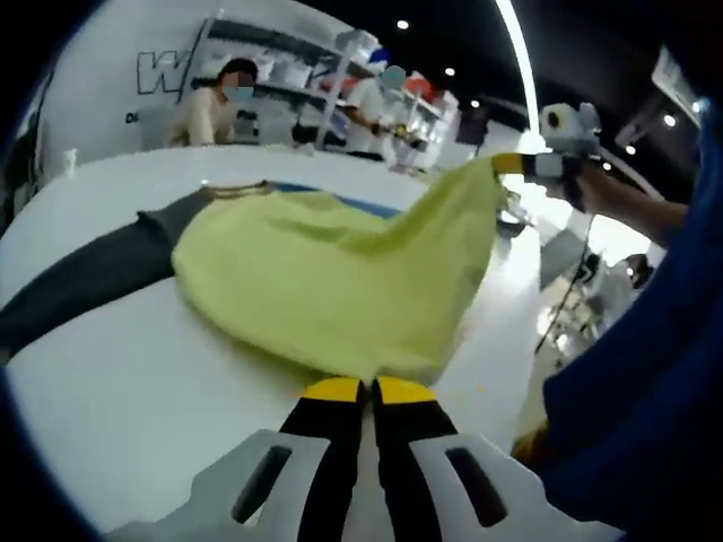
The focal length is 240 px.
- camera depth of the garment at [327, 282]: 0.215 m
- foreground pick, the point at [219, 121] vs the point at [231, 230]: The point at [231, 230]
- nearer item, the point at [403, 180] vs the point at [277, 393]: The point at [277, 393]
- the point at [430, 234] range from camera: 0.232 m
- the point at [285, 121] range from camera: 1.677 m
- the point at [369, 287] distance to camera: 0.225 m
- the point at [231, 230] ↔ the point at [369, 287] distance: 0.170 m
